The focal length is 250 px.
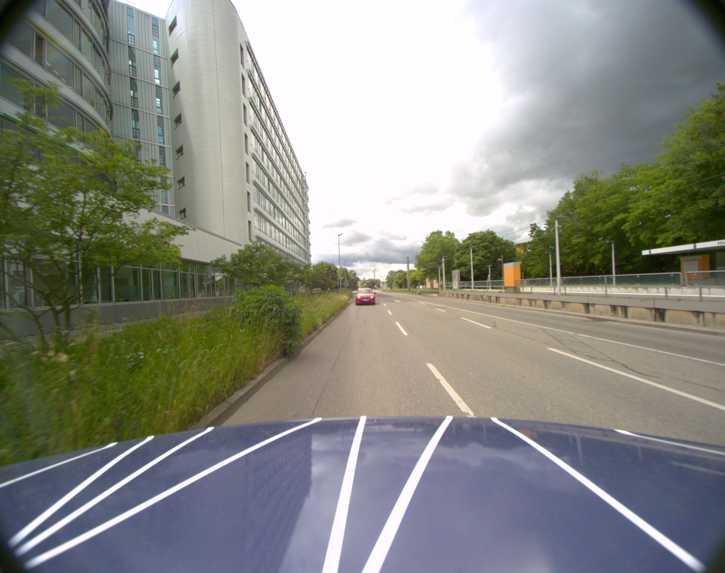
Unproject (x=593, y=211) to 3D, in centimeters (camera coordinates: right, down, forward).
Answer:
(2941, -1000, 3254)

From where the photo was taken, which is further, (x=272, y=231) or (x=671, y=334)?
(x=272, y=231)

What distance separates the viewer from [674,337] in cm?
729

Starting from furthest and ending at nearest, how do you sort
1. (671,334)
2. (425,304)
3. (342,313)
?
(425,304), (342,313), (671,334)

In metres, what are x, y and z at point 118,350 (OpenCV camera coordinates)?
(-4.73, 1.19, 4.91)

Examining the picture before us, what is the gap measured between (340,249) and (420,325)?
23676 millimetres

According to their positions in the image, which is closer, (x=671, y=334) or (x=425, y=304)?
(x=671, y=334)

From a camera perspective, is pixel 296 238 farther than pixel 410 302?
Yes

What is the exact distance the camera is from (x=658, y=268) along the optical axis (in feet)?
95.1

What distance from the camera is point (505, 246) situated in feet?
195

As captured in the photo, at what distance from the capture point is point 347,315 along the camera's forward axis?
1516cm

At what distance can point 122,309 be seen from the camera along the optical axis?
1227cm

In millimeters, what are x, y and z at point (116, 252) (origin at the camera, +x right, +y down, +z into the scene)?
(-3987, -588, 4102)

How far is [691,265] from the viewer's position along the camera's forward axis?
16956mm

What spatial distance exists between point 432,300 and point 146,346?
24.2m

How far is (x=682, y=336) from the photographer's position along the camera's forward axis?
7.35 meters

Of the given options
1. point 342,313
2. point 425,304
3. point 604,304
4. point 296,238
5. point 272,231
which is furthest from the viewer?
point 296,238

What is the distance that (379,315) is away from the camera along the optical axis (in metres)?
14.3

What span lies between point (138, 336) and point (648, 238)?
3816cm

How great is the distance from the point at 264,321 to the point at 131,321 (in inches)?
483

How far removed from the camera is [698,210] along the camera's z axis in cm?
1573

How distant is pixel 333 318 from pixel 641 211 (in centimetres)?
3060

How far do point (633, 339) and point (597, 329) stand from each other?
5.44ft
